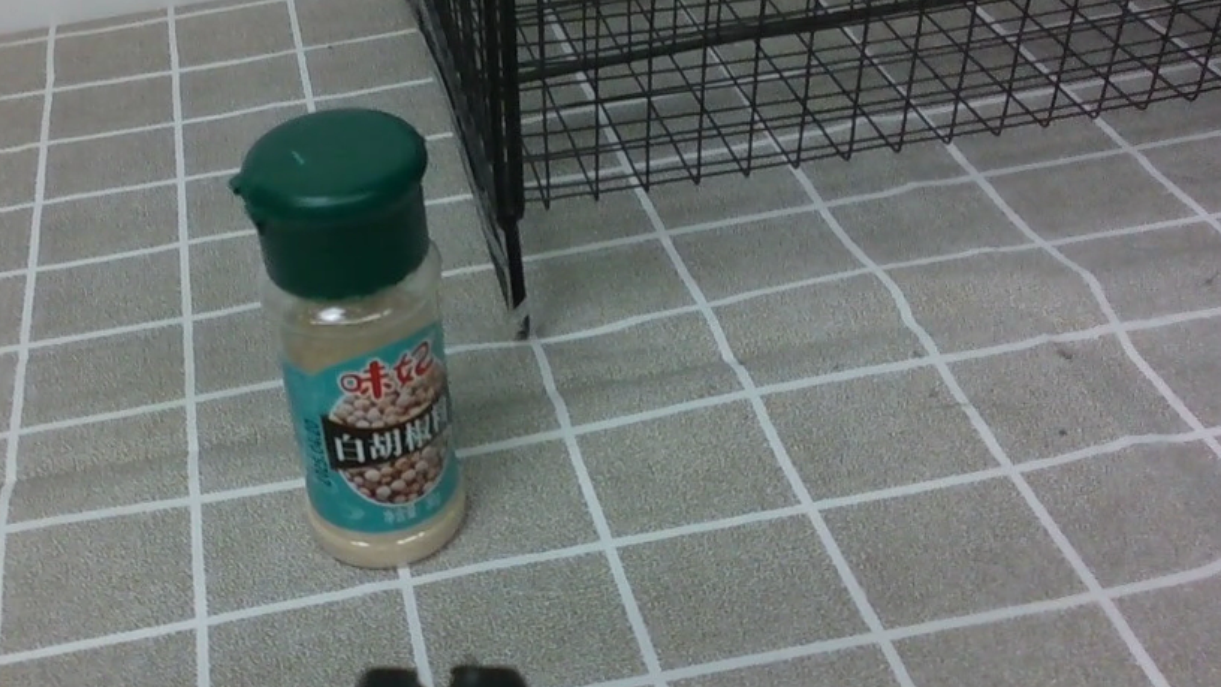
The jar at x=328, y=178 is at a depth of 25.3 centimeters.
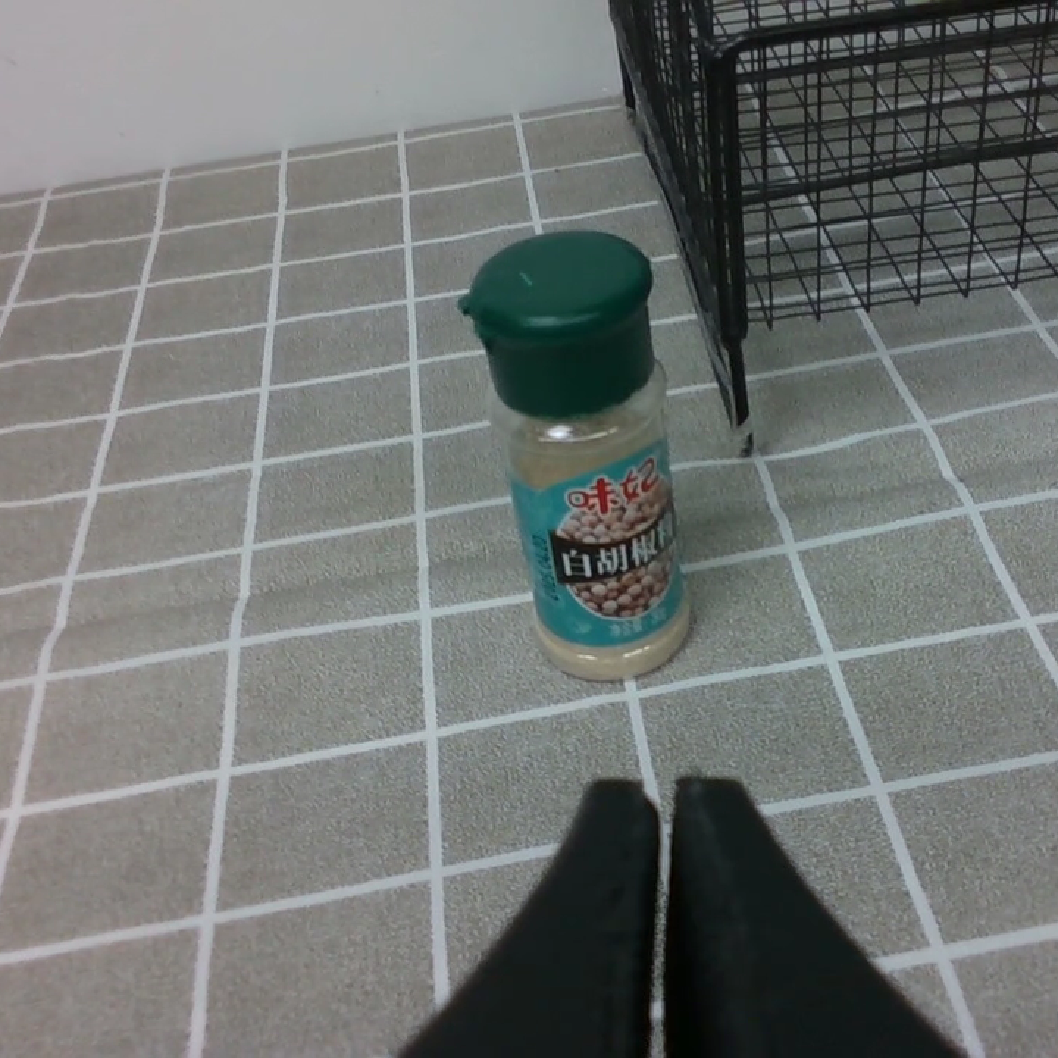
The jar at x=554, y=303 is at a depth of 25.2 centimeters.
